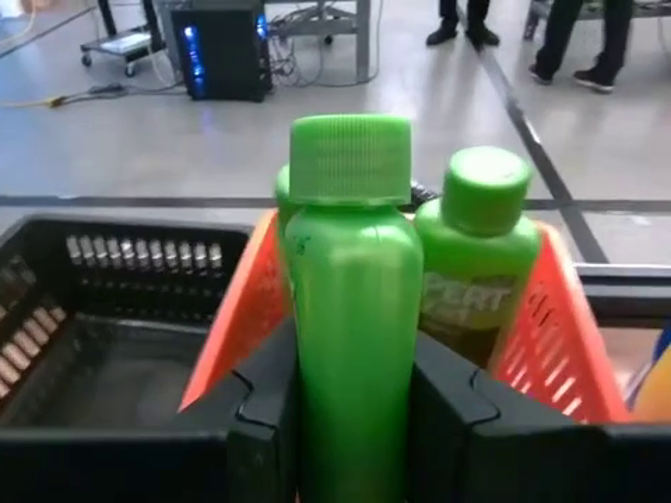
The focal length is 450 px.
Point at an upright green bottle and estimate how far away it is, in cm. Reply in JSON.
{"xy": [351, 280], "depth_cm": 7.4}
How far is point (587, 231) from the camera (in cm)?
154.4
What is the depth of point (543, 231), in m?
0.165
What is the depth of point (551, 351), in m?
0.147
